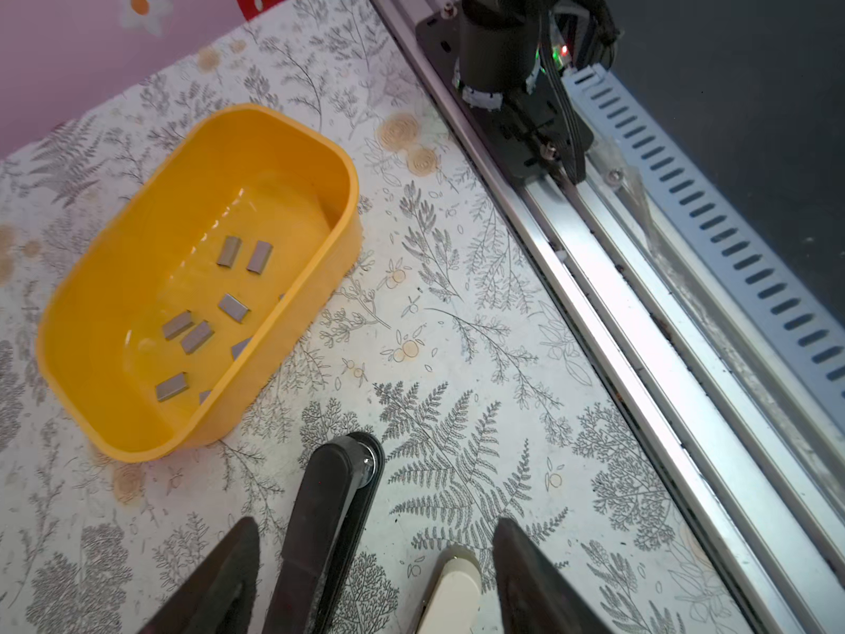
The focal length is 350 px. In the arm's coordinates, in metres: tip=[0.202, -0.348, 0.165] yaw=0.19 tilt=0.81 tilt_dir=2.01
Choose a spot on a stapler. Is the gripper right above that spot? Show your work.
Stapler: at (330, 510)
Going straight down, the gripper lands at: (432, 487)
Gap right in the picture: about -0.048 m
Gap up in the picture: about -0.007 m
Picture right, in the arm's axes = (cos(yaw), sin(yaw)) = (cos(0.19), sin(0.19)) = (0.982, 0.189)
Picture up, in the arm's axes = (-sin(yaw), cos(yaw)) = (-0.189, 0.982)
Move = gap right * picture right + gap up * picture up = -0.048 * (0.982, 0.189) + (-0.007) * (-0.189, 0.982) = (-0.046, -0.016) m
Goal = tip + move = (0.202, -0.348) + (-0.046, -0.016) = (0.156, -0.364) m
Length of the move = sqrt((-0.046)^2 + (-0.016)^2) = 0.049 m
Lined up (within 0.02 m)? 0.049 >= 0.02, so no
